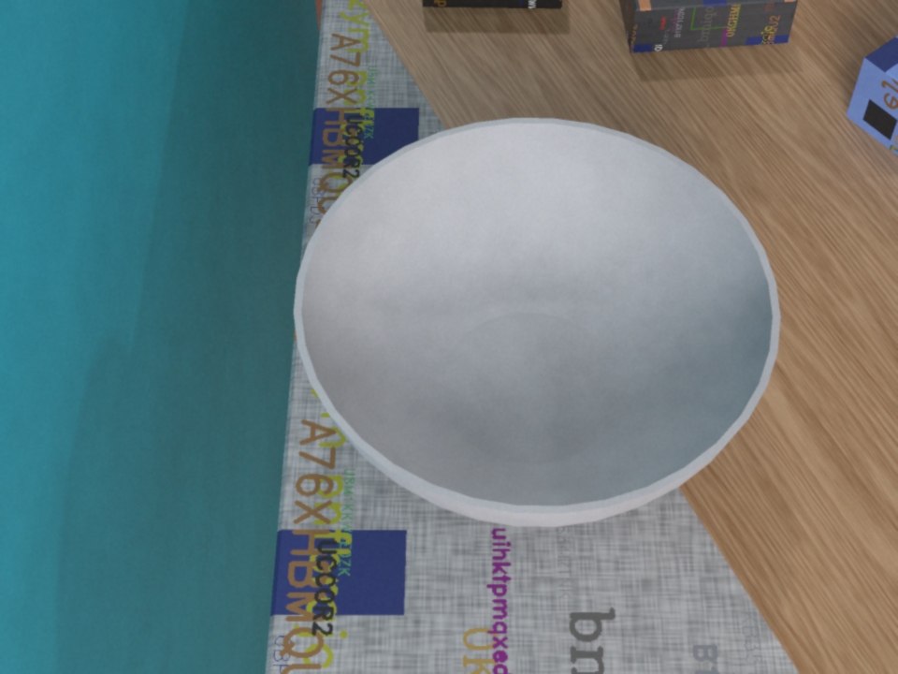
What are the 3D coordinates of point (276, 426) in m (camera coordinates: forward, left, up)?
(1.242, 0.148, -0.076)

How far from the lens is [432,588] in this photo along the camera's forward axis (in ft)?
1.855

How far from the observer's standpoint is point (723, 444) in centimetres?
52.2

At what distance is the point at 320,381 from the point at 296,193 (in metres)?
0.857

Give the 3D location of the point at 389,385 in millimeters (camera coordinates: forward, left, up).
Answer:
(602, 25, -20)

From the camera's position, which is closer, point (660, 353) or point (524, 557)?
point (524, 557)

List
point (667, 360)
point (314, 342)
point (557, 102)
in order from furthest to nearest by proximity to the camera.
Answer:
point (557, 102)
point (667, 360)
point (314, 342)

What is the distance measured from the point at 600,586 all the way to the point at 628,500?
6.8cm

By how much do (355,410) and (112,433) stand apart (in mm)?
155

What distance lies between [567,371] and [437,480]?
0.274 ft

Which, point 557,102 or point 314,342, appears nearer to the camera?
point 314,342

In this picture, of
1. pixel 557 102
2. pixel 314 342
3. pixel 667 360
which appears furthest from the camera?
pixel 557 102

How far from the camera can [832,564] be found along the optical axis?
22.40 inches

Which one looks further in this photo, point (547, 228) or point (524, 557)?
point (547, 228)

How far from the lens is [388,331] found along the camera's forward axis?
614mm

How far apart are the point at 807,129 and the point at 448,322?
8.19 inches

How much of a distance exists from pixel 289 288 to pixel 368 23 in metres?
0.608

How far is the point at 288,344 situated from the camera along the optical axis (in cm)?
132.4

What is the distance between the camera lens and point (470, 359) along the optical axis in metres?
0.620

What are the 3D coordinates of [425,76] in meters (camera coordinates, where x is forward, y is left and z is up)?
(0.720, 0.012, 0.129)

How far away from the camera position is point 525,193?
0.630 meters

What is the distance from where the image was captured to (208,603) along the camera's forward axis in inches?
36.18

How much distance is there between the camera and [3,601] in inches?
20.26
